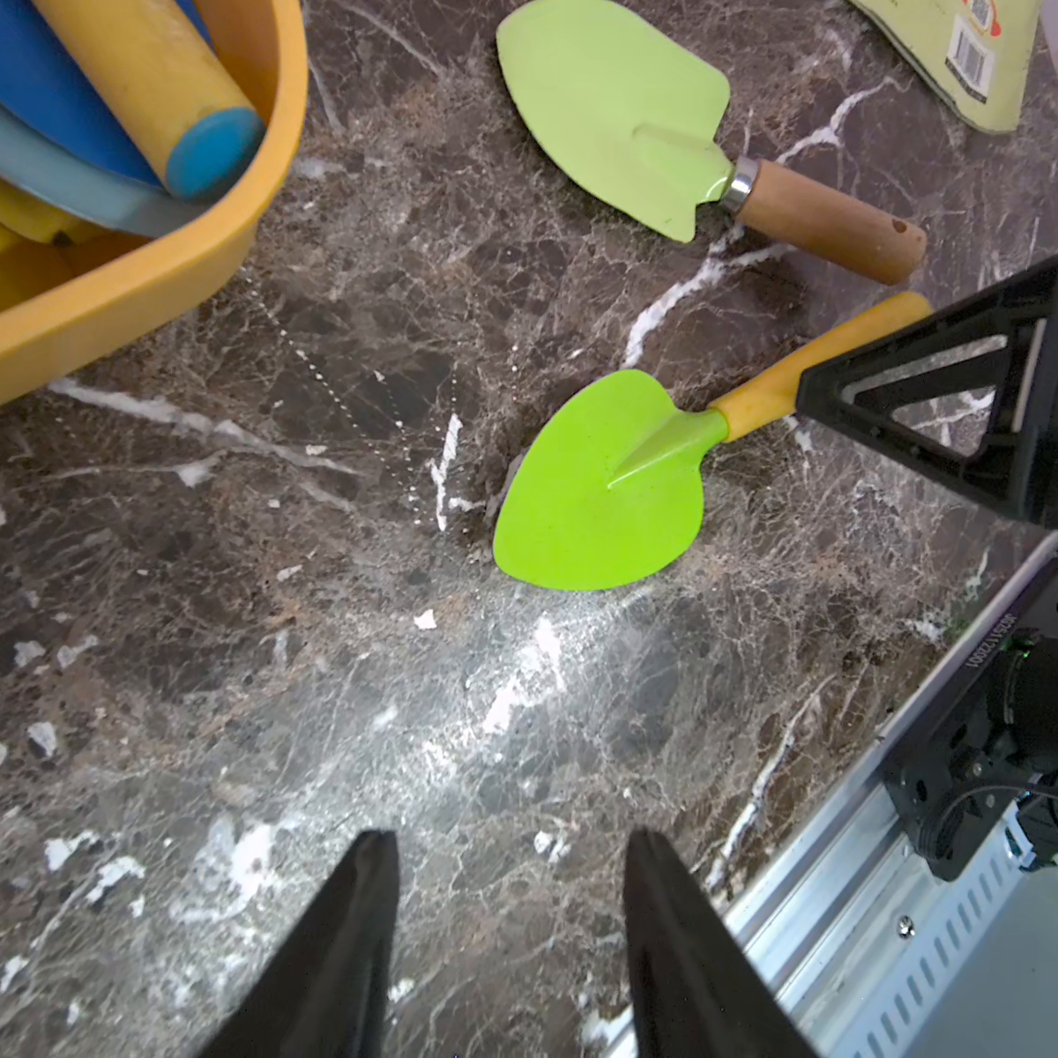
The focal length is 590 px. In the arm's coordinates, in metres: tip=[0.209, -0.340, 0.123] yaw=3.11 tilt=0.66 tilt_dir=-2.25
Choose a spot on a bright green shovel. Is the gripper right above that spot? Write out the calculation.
Bright green shovel: at (598, 495)
Where the gripper would land: (374, 704)
Offset right in the image: about 0.079 m
Offset up in the image: about 0.066 m
Image right, in the arm's axes = (cos(yaw), sin(yaw)) = (cos(3.11), sin(3.11)) = (-1.000, 0.032)
Image up, in the arm's axes = (-sin(yaw), cos(yaw)) = (-0.032, -1.000)
Move = offset right * image right + offset up * image up = 0.079 * (-1.000, 0.032) + 0.066 * (-0.032, -1.000) = (-0.081, -0.063) m
Goal = tip + move = (0.209, -0.340) + (-0.081, -0.063) = (0.128, -0.403) m
Length of the move = sqrt((-0.081)^2 + (-0.063)^2) = 0.103 m
Lined up (within 0.02 m)? 0.103 >= 0.02, so no
